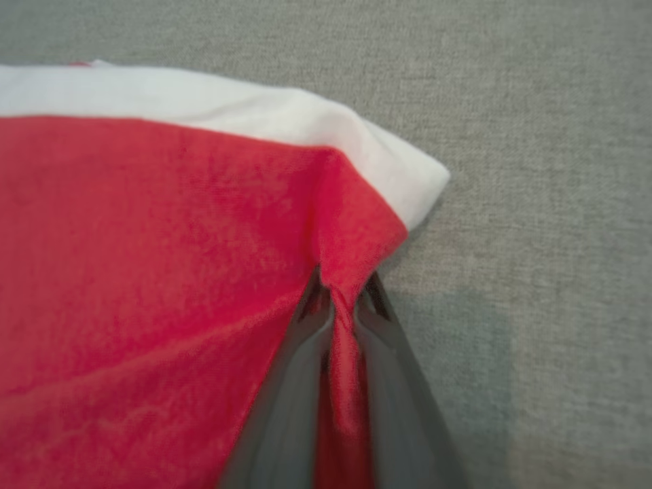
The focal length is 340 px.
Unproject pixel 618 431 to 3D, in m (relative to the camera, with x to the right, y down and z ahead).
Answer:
(0.069, 0.044, 0.076)

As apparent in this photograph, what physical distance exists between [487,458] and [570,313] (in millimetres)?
42

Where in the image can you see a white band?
(180, 102)

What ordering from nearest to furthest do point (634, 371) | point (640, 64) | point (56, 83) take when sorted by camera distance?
point (634, 371)
point (640, 64)
point (56, 83)

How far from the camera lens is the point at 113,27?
15.0 centimetres

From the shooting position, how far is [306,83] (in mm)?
118

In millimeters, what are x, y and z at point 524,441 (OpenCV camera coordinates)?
(48, 48, 79)

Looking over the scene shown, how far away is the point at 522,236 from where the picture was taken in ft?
0.30

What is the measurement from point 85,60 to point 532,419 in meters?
0.21

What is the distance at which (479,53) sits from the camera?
0.11m

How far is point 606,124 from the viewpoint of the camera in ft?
0.31

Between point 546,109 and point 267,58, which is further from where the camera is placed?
point 267,58

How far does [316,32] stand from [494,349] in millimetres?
124

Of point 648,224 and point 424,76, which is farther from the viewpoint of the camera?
point 424,76

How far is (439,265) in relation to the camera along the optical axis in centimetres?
9.2

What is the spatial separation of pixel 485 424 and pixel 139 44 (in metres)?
0.19

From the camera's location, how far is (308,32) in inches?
5.00

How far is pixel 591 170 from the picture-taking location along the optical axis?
0.09m
